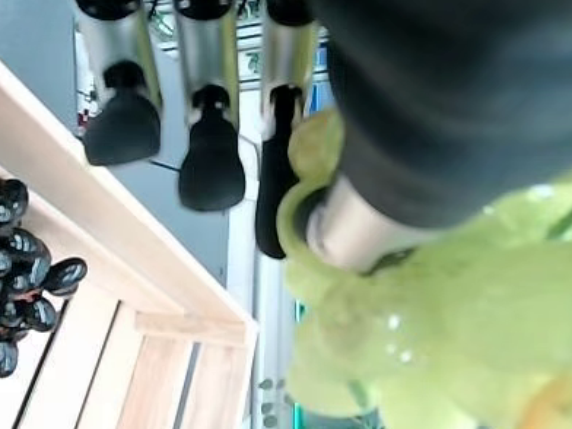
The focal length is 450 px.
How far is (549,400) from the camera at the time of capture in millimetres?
88

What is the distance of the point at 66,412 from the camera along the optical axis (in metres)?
0.341

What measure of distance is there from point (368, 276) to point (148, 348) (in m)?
0.359

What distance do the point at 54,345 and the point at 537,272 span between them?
1.124 feet

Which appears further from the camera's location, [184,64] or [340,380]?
[184,64]

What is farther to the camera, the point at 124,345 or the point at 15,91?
the point at 124,345

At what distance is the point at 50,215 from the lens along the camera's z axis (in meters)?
0.287

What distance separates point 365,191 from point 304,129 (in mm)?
54

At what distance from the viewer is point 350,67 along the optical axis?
0.069 meters

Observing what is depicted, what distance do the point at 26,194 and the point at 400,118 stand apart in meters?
0.254

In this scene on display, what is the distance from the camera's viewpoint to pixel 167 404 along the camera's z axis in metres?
0.390

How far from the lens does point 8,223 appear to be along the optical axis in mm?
249

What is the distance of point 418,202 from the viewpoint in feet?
0.251

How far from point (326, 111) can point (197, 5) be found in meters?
0.044

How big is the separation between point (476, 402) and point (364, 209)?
0.158ft

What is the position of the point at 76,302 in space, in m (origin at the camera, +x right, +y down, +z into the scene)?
(-0.170, 0.071, 0.359)

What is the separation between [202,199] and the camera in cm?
13.6

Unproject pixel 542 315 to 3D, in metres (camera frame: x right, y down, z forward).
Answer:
(0.048, 0.019, 0.089)

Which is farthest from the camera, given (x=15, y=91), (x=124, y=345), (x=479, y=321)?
(x=124, y=345)

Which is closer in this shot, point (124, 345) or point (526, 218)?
point (526, 218)

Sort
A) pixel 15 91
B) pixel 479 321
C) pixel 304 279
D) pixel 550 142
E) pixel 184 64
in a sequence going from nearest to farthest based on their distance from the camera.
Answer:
pixel 550 142, pixel 479 321, pixel 304 279, pixel 184 64, pixel 15 91

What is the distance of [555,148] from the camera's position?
64 millimetres

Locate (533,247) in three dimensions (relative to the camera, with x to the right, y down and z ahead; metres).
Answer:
(0.050, 0.007, 0.095)
